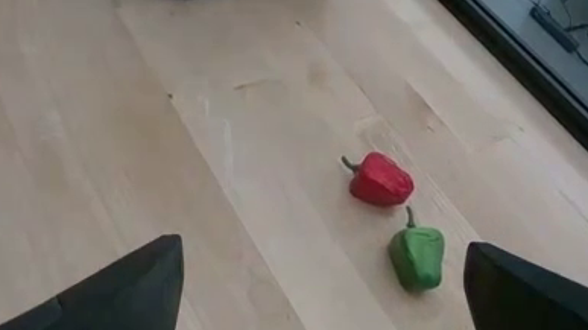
What's the depth of the point at x=316, y=79 in this frame in meters? 0.373m
Which is the more distant of the point at x=398, y=108 and the point at x=389, y=161? The point at x=398, y=108
Is the point at x=104, y=248 less than 0.1m out from the lens? Write 1 for yes and 0 for no. 0
